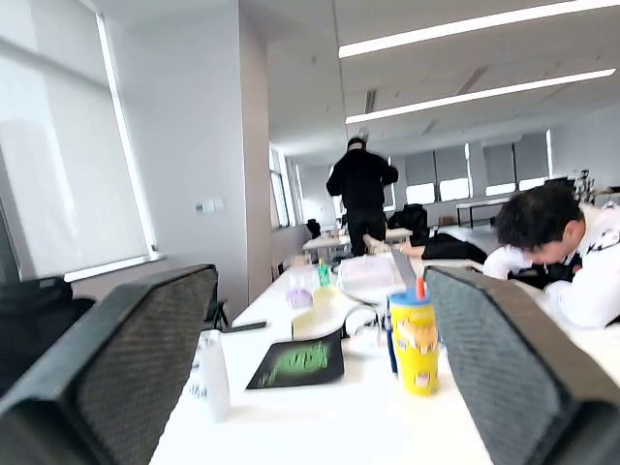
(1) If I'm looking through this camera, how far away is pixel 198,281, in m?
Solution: The depth is 0.084 m.
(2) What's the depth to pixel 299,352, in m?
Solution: Somewhere near 0.854 m.
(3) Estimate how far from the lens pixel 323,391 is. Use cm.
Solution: Maybe 64.8 cm.
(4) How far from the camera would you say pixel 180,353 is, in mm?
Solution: 76 mm.
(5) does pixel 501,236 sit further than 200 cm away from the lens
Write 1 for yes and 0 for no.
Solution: 0
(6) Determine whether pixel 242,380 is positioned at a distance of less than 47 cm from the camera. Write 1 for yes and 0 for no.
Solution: 0
